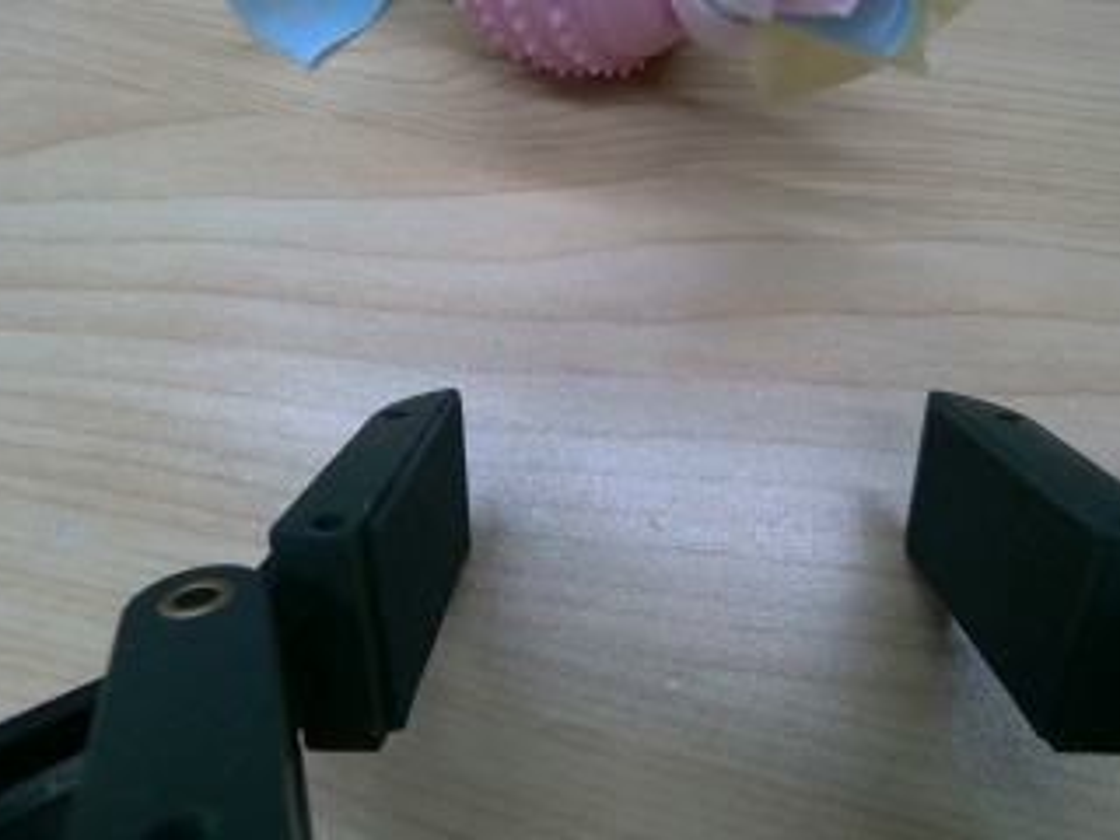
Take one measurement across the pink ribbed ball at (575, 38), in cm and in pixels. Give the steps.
True size ≈ 3.6 cm
Edge pixels: (488, 38), (680, 38)
Size in the image = 680 − 488 = 192 px
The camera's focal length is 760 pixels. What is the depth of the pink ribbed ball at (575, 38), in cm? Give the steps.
Distance from the camera = focal length × true size ÷ size in the image = 760 × 3.6 ÷ 192 = 14.2 cm
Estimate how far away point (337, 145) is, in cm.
14.4
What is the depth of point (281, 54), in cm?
15.7
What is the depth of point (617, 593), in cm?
10.2
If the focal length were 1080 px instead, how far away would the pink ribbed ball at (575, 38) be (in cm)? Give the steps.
Distance from the camera = focal length × true size ÷ size in the image = 1080 × 3.6 ÷ 192 = 20.2 cm
